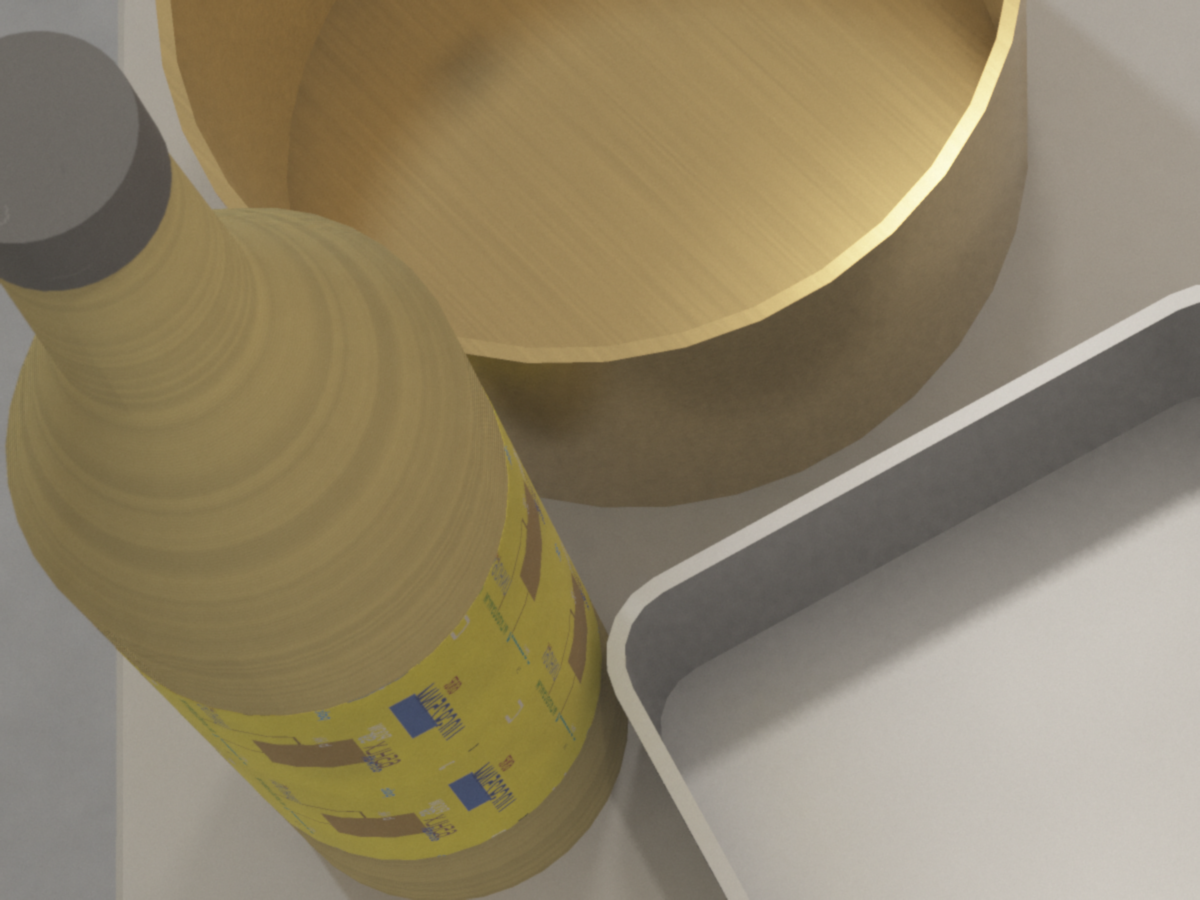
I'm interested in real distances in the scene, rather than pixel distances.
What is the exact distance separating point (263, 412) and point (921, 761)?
24.0 cm

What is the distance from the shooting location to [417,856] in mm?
697

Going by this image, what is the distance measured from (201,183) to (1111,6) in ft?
0.666

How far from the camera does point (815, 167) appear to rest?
0.773m

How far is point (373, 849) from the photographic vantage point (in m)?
0.692

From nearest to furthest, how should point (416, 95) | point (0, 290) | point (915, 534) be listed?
point (915, 534) < point (416, 95) < point (0, 290)

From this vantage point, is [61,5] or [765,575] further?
[61,5]

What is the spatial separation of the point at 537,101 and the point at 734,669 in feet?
0.448

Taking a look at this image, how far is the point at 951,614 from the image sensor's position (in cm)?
73.8

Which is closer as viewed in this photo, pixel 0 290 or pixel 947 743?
pixel 947 743

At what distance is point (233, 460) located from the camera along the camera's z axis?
531 millimetres

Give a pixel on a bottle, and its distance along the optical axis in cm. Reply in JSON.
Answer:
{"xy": [291, 502], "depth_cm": 54.2}

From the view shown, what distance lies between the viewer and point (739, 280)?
0.767 metres

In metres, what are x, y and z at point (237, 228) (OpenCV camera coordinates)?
(-0.054, -0.033, 0.536)

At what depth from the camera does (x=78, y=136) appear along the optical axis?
0.466m

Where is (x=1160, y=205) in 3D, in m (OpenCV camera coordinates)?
(0.119, -0.052, 0.764)

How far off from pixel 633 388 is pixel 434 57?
0.141 meters

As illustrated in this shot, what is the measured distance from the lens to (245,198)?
724 millimetres
